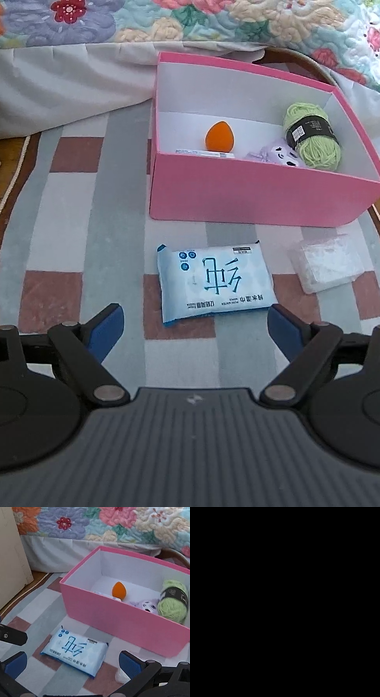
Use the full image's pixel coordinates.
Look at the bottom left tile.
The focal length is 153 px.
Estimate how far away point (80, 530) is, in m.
0.432
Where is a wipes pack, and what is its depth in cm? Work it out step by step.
Position in the image: (75, 653)
Endpoints: (51, 637), (102, 661)
Size in pixels = sqrt((102 - 51)**2 + (661 - 637)**2) = 56 px
Real size ~ 12.0 cm
Distance from the camera = focal length * real size / size in pixels = 153 * 12.0 / 56 = 32.8 cm
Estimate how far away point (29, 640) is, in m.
0.357
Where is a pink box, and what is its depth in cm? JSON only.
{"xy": [124, 620], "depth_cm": 27.5}
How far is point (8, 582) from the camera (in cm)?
43.9
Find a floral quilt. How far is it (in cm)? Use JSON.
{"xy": [114, 507], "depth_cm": 35.6}
